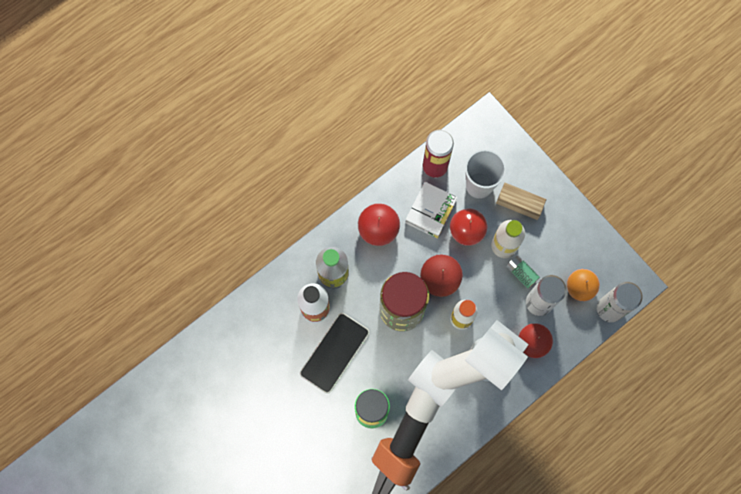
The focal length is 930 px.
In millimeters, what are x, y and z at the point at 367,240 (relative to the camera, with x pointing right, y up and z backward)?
(-7, 13, -1790)

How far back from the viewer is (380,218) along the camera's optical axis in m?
1.769

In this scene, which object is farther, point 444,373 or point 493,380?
point 444,373

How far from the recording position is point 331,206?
2.482 metres

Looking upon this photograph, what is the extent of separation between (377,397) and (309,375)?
7.61 inches

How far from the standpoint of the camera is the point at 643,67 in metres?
2.588

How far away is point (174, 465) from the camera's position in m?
1.726

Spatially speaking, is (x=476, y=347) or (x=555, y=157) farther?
(x=555, y=157)

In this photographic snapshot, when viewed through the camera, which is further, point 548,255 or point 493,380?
point 548,255

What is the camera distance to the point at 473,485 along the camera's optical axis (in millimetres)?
2301

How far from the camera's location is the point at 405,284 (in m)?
1.657

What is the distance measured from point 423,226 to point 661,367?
0.922 metres

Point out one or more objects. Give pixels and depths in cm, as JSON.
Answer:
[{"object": "jar", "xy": [371, 408], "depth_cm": 161.2}, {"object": "bottle", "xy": [508, 238], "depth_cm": 173.0}]

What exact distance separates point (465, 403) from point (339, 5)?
52.98 inches

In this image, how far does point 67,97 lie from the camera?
2.558 metres

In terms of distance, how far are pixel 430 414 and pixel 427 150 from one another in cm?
53.0

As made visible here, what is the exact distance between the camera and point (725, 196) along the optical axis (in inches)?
98.17

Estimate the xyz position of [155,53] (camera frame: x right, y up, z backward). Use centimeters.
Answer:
(-60.2, 54.2, -259.3)
